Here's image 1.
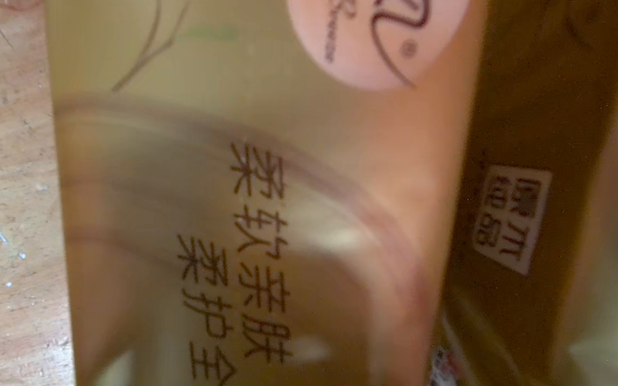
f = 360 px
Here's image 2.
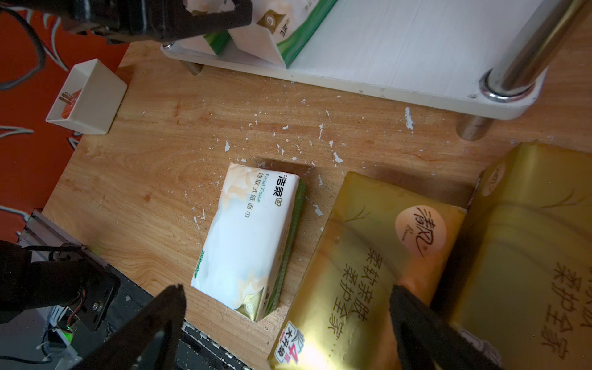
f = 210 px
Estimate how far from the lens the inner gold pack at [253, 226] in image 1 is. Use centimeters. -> The z-distance from the camera to the inner gold pack at [253, 226] in image 1 is 7.0 cm.
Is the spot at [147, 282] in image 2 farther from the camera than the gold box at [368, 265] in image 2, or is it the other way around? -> Of the spot at [147, 282] in image 2 and the gold box at [368, 265] in image 2, the one with the larger depth is the spot at [147, 282] in image 2.
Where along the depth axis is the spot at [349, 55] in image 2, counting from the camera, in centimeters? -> The estimated depth of the spot at [349, 55] in image 2 from the camera is 21.7 cm.
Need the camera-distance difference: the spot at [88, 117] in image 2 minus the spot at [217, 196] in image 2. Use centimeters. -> The distance from the camera to the spot at [88, 117] in image 2 exceeds that to the spot at [217, 196] in image 2 by 14.3 cm.
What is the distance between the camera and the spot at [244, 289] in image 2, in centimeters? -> The spot at [244, 289] in image 2 lies at roughly 19.4 cm from the camera.
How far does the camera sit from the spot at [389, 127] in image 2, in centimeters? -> The estimated depth of the spot at [389, 127] in image 2 from the camera is 24.6 cm.
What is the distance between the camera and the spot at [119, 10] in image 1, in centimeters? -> The distance between the lens and the spot at [119, 10] in image 1 is 6.5 cm.
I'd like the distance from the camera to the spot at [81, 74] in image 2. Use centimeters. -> The camera is separated from the spot at [81, 74] in image 2 by 49.7 cm.
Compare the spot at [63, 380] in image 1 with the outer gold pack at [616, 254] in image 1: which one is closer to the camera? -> Of the outer gold pack at [616, 254] in image 1 and the spot at [63, 380] in image 1, the one nearer the lens is the outer gold pack at [616, 254] in image 1.
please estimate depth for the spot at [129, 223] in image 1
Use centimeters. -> The distance between the lens and the spot at [129, 223] in image 1 is 6.8 cm.
